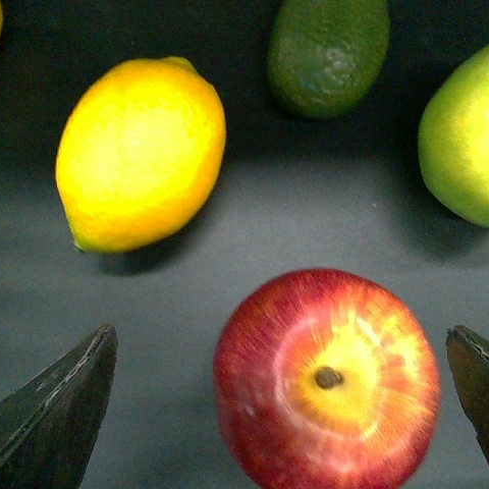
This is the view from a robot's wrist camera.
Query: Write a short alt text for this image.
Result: Several pieces of colourful produce lie on a dark surface between the tips of a gripper.
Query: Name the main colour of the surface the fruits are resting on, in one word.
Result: Grey
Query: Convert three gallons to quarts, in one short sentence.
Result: Three gallons is equal to 12 quarts.
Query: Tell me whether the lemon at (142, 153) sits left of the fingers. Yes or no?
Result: yes
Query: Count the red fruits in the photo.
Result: Just one
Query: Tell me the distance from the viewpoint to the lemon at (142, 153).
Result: around 6.0 in
